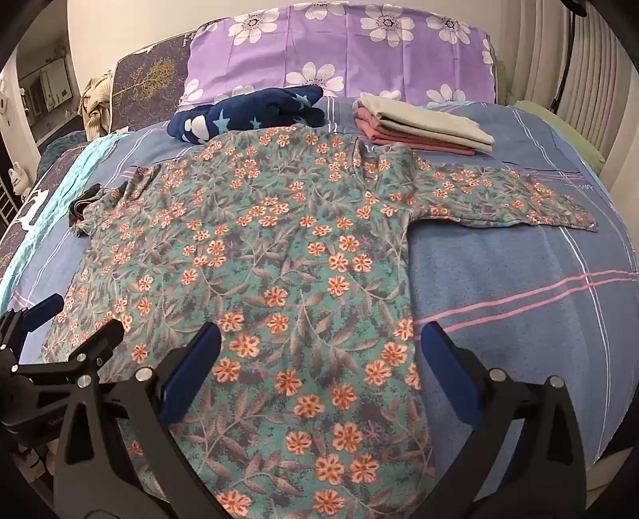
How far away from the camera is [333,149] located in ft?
1.110

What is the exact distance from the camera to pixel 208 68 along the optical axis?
2.533 ft

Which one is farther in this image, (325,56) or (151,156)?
(325,56)

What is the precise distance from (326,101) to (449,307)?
0.635 meters

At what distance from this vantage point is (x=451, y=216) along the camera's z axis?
0.226 metres

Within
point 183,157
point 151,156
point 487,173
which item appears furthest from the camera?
point 151,156

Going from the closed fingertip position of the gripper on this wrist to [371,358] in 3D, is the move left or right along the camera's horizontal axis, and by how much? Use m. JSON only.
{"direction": "right", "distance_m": 0.035}

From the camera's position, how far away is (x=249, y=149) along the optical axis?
0.352 m

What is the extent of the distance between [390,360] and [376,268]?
8.1cm

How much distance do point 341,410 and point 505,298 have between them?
0.569ft

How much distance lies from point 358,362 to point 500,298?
143mm

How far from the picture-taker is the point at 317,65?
780 mm

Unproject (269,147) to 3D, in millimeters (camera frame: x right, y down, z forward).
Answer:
(-76, -164, 346)

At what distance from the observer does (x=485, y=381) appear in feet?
0.205

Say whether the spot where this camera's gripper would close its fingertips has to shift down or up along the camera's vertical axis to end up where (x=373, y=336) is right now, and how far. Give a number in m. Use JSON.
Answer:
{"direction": "down", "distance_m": 0.024}

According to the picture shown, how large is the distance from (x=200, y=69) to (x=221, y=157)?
883mm

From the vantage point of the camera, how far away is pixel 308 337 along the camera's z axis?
17.1cm

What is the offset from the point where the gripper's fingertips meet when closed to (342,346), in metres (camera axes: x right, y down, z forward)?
(0.016, 0.030, 0.037)

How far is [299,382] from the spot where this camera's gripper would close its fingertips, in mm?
56

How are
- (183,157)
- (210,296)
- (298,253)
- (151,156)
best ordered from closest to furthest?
1. (210,296)
2. (298,253)
3. (183,157)
4. (151,156)

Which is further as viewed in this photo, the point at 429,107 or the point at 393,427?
the point at 429,107

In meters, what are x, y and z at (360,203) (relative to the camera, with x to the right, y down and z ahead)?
(0.045, -0.056, 0.266)

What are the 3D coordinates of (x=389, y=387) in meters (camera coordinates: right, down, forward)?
(0.047, 0.089, 0.141)

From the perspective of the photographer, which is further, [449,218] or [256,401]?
[449,218]

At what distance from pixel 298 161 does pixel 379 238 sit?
0.184m

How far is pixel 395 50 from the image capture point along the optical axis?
2.394ft

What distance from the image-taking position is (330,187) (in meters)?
0.293
